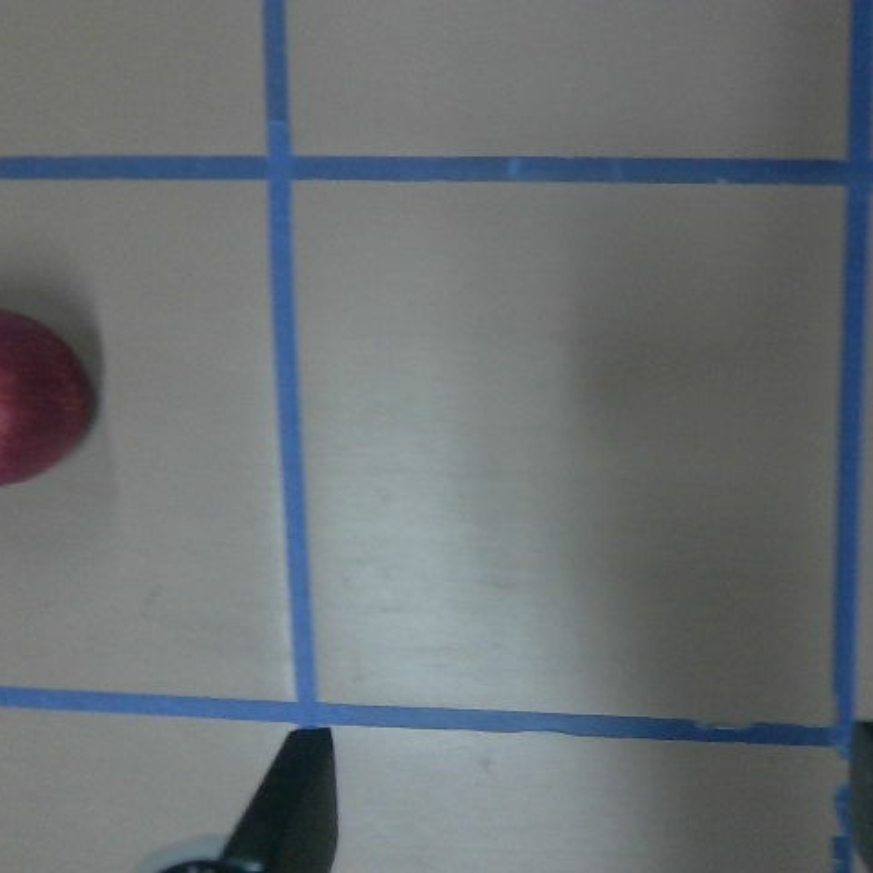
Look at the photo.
Prompt: What would it take, sideways and vertically, for the arm to point at the apple at (13, 390) in centimeters?
Response: Left 21 centimeters, up 6 centimeters

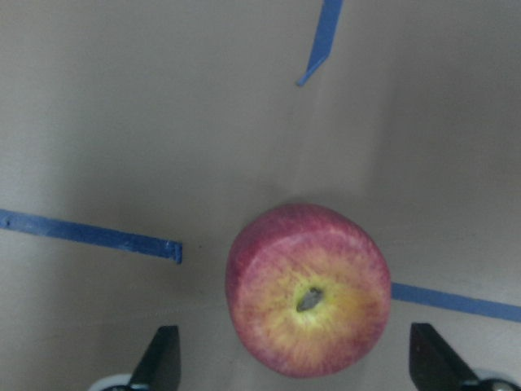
Prompt: What would it take, sideways and vertically, for the arm to point at the apple at (308, 280) in centimeters?
Response: Right 1 centimeter, up 3 centimeters

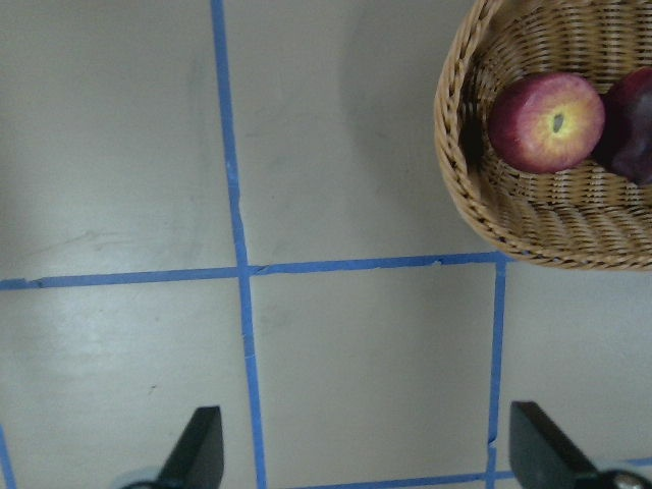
Prompt: What would it take, sideways and vertically, for the arm to point at the apple at (546, 117) in centimeters?
Response: Right 14 centimeters, up 13 centimeters

